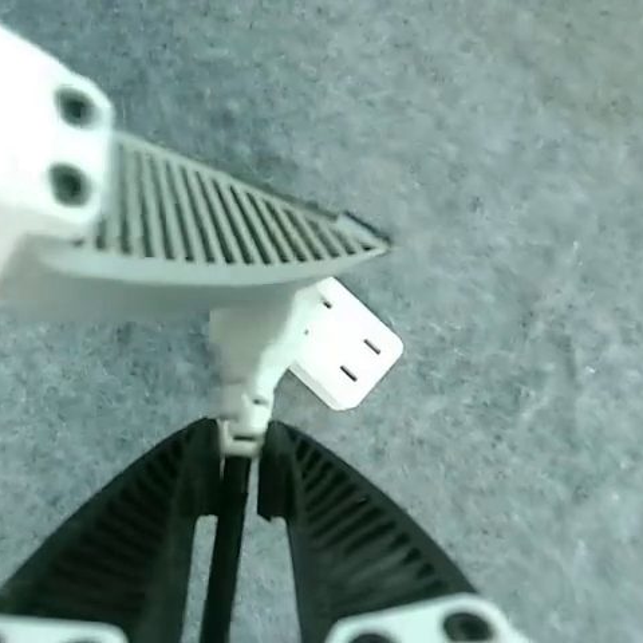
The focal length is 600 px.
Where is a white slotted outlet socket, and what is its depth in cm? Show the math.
Pixel: (351, 348)
Endpoints: (303, 382), (369, 310)
Span in the image = √((369 − 303)² + (382 − 310)²) = 98 px
Actual span ≈ 3.2 cm
Depth = focal length × actual span ÷ span in the image = 600 × 3.2 ÷ 98 = 19.6 cm
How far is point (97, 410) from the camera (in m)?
0.199
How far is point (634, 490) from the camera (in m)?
0.211
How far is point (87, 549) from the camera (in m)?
0.089
